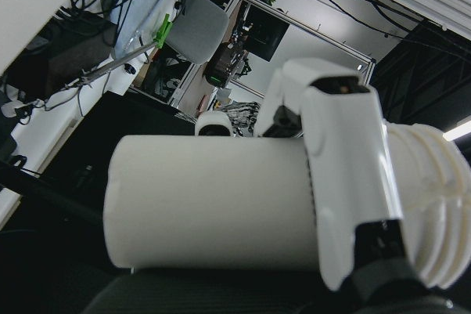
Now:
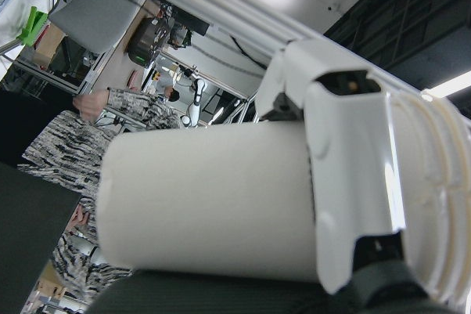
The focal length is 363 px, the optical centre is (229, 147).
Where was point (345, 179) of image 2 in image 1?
moved
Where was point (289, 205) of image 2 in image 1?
moved
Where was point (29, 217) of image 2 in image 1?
hidden
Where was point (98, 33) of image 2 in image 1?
[198, 46]
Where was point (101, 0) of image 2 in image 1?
[200, 19]
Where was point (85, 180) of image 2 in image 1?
hidden
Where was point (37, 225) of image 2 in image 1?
hidden
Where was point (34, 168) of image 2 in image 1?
hidden
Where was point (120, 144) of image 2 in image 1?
moved
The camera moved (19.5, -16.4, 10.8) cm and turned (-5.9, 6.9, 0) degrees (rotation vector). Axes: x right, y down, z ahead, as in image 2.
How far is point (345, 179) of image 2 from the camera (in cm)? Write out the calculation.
Match in image 1: it moved, so can't triangulate
Depth by eye ≈ 7.8 cm
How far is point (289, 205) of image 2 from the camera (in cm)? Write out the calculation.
Match in image 1: it moved, so can't triangulate
Depth by eye ≈ 9.8 cm
